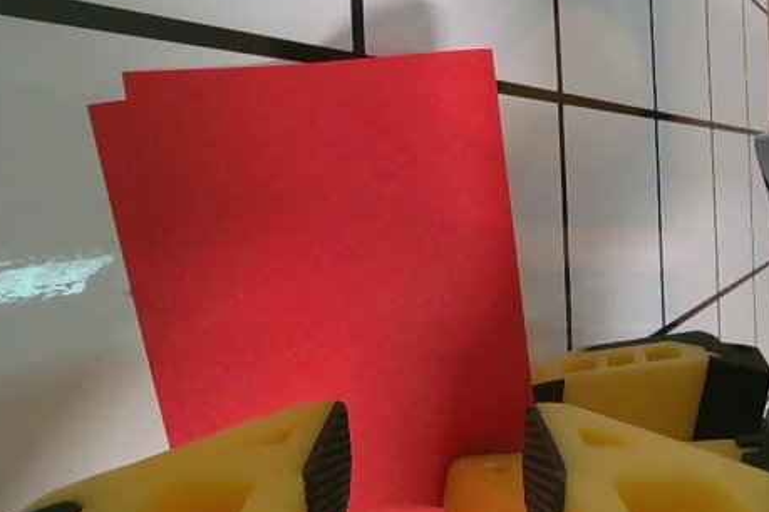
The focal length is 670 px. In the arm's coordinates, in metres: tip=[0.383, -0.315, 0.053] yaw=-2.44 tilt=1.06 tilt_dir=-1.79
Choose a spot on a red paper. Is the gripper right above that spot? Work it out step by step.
Red paper: pixel (324, 225)
Where the gripper would land: (243, 394)
Offset right in the image ~ 0.013 m
Offset up in the image ~ 0.031 m
Image right, in the arm's axes = (cos(yaw), sin(yaw)) = (cos(-2.44), sin(-2.44)) = (-0.764, -0.645)
Image up, in the arm's axes = (-sin(yaw), cos(yaw)) = (0.645, -0.764)
Move = offset right * image right + offset up * image up = 0.013 * (-0.764, -0.645) + 0.031 * (0.645, -0.764) = (0.010, -0.032) m
Target = tip + move = (0.383, -0.315) + (0.010, -0.032) = (0.393, -0.347) m
Length of the move = sqrt(0.010**2 + (-0.032)**2) = 0.034 m
Lined up (within 0.02 m)? 0.034 >= 0.02, so no
